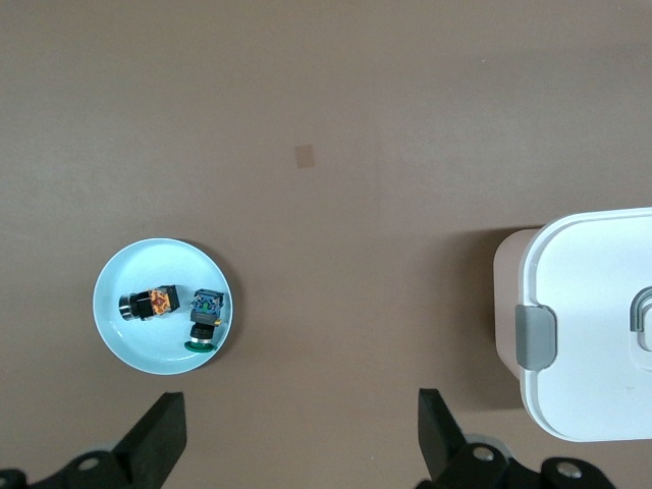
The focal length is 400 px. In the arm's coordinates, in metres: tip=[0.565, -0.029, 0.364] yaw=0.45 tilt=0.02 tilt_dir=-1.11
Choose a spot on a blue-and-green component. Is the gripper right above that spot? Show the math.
Blue-and-green component: pixel (209, 301)
Where the gripper would land: (321, 266)
Gap right in the image: about -0.145 m
Gap up in the image: about -0.038 m
Image right, in the arm's axes = (cos(yaw), sin(yaw)) = (cos(0.45), sin(0.45)) = (0.900, 0.435)
Image up, in the arm's axes = (-sin(yaw), cos(yaw)) = (-0.435, 0.900)
Move = gap right * image right + gap up * image up = -0.145 * (0.900, 0.435) + (-0.038) * (-0.435, 0.900) = (-0.114, -0.097) m
Goal = tip + move = (0.565, -0.029) + (-0.114, -0.097) = (0.451, -0.126) m
Length of the move = sqrt((-0.114)^2 + (-0.097)^2) = 0.150 m
Lined up (within 0.02 m)? 0.150 >= 0.02, so no
